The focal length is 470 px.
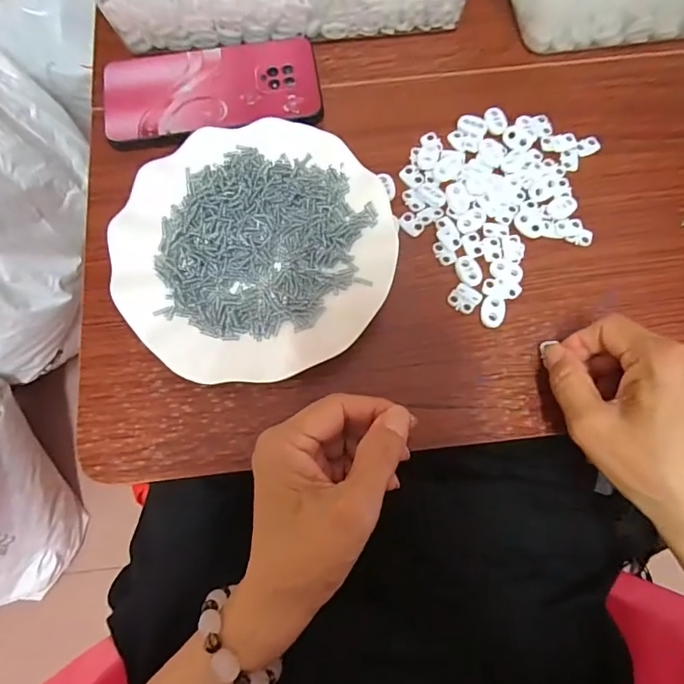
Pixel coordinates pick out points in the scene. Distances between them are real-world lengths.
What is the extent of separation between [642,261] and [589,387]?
0.417 feet

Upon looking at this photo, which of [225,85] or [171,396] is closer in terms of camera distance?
[171,396]

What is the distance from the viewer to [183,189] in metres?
0.33

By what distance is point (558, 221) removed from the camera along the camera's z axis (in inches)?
13.17

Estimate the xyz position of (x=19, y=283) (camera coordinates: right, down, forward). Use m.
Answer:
(-0.410, -0.074, 0.595)

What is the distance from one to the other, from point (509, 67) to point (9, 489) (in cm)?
75.6

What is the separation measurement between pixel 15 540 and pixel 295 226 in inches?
24.65

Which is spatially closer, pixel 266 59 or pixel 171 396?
pixel 171 396

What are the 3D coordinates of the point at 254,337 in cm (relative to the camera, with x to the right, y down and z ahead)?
(-5.7, -0.3, 30.3)

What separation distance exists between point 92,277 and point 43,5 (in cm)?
54.6

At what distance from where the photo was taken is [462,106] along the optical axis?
14.50 inches

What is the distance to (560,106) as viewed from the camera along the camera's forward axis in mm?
360

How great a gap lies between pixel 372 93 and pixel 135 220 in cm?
21.3

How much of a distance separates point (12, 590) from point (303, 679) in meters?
0.60

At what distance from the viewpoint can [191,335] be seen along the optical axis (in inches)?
11.89

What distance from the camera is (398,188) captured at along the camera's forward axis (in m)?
0.35

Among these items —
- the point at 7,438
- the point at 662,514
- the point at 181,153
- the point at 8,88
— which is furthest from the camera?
the point at 7,438

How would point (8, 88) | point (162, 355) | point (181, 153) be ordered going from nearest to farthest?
1. point (162, 355)
2. point (181, 153)
3. point (8, 88)

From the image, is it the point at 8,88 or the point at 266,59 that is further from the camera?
the point at 8,88

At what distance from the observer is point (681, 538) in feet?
0.75

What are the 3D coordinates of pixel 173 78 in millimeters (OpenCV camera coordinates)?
(-131, -204, 364)

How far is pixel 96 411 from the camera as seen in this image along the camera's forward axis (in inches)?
11.94

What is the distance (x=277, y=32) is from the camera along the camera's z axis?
0.38 meters
